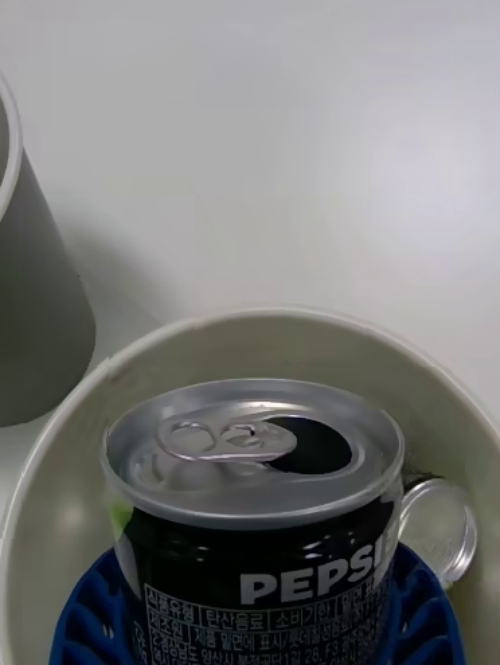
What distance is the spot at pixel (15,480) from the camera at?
42.0 cm.
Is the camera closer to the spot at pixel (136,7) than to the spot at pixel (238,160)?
No.
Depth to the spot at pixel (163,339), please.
22.5 cm.
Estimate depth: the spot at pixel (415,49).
61.6 cm.
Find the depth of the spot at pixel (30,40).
60.7 cm.
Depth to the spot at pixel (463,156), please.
55.4 cm.
